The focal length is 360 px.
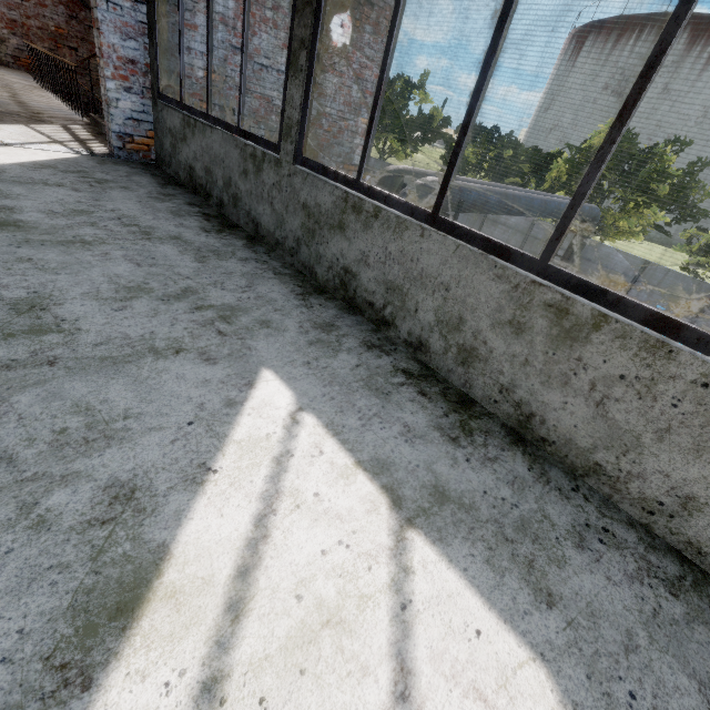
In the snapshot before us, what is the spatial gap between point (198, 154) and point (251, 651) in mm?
4781

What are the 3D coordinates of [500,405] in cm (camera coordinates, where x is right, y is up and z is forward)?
(87, -30, 211)

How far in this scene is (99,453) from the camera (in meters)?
1.34

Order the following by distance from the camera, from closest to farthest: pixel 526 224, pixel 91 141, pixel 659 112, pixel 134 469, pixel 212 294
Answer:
pixel 134 469 < pixel 212 294 < pixel 91 141 < pixel 526 224 < pixel 659 112

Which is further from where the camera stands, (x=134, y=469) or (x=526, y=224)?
(x=526, y=224)

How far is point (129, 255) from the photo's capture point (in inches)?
106

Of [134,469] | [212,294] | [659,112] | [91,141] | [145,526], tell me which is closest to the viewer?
[145,526]

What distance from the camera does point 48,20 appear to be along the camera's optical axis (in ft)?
33.8

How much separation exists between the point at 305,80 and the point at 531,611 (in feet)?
11.4

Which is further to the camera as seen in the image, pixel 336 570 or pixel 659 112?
pixel 659 112

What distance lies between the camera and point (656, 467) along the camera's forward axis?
1.62 m

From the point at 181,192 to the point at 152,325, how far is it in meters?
3.06

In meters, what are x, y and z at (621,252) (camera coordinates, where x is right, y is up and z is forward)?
(13.00, 5.00, 17.30)

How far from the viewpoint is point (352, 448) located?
5.45 ft

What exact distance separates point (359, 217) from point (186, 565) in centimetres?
228

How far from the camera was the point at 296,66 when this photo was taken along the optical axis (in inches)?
106

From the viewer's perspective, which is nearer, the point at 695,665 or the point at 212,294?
the point at 695,665

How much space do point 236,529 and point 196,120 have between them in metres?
4.50

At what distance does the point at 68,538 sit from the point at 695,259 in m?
27.0

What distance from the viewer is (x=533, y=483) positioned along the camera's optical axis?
176 cm

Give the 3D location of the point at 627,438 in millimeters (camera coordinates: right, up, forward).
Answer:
(1287, -396, 1678)

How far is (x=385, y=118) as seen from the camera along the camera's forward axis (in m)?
26.1

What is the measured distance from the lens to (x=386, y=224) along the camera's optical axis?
7.93 feet
